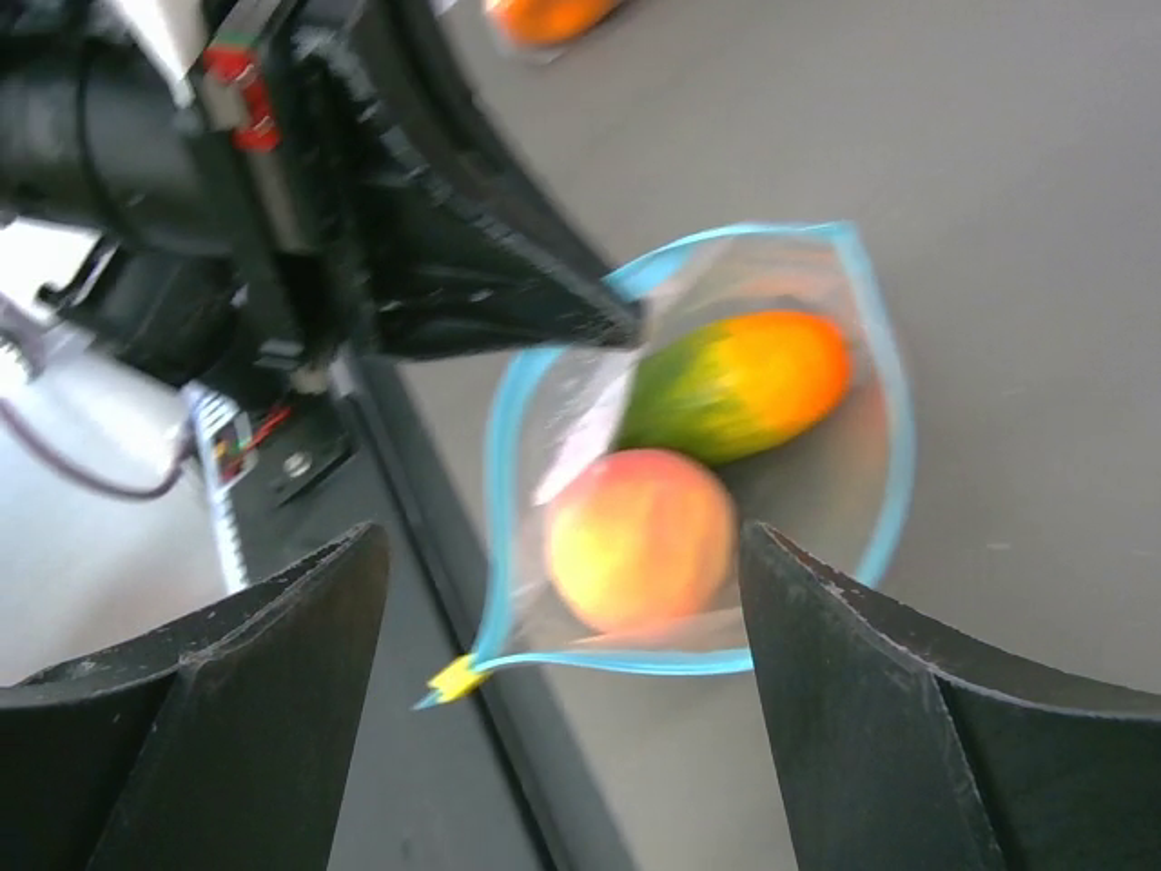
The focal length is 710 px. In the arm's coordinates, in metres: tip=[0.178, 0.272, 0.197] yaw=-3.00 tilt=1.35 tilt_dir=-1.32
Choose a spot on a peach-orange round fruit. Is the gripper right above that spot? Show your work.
Peach-orange round fruit: at (643, 530)
Going straight down, the gripper lands at: (749, 665)
Error right in the image ≈ -0.022 m
Error up in the image ≈ 0.040 m
Image right, in the arm's axes = (cos(yaw), sin(yaw)) = (cos(-3.00), sin(-3.00)) = (-0.990, -0.141)
Image up, in the arm's axes = (-sin(yaw), cos(yaw)) = (0.141, -0.990)
Move = error right × image right + error up × image up = -0.022 × (-0.990, -0.141) + 0.040 × (0.141, -0.990) = (0.027, -0.036) m
New position = tip + move = (0.178, 0.272) + (0.027, -0.036) = (0.205, 0.236) m
Distance to move = √(0.027² + (-0.036)²) = 0.045 m
Lined up (within 0.02 m)? 0.045 ≥ 0.02, so no
